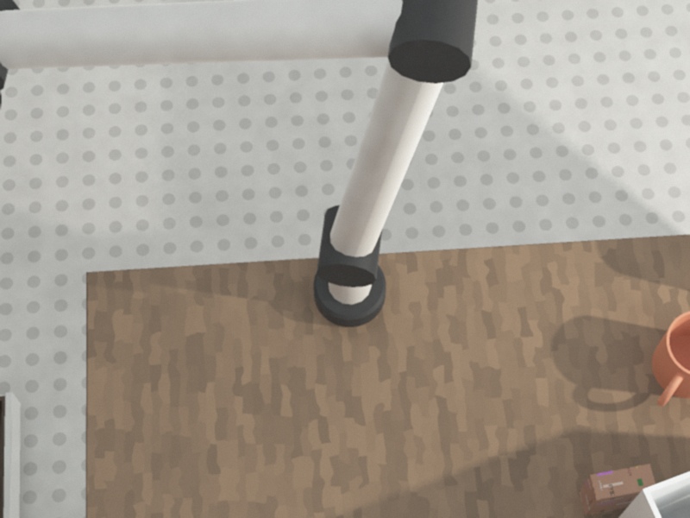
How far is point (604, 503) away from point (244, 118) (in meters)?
1.361

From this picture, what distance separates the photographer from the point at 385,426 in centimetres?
169.5

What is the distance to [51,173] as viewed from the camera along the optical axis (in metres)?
2.699

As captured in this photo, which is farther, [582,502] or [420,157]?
[420,157]

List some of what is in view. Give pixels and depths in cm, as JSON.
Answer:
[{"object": "box", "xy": [614, 489], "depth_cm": 158.3}]

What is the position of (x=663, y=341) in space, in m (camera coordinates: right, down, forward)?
(0.380, 0.098, 1.667)

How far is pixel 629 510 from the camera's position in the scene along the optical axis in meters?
1.518

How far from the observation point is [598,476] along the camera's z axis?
158.8 cm

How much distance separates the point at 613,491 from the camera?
158.2cm

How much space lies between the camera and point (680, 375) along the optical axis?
5.387 ft

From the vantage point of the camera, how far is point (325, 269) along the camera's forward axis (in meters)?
1.594

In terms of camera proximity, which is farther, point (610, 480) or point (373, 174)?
point (610, 480)

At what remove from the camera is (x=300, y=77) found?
9.122 feet

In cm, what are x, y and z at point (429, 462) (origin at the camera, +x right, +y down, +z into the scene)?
(10.2, 24.4, 167.8)

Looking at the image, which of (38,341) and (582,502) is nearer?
(582,502)

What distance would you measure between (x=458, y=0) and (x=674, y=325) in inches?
26.75

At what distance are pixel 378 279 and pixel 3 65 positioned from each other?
61.8cm

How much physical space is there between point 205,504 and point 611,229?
125.2 centimetres
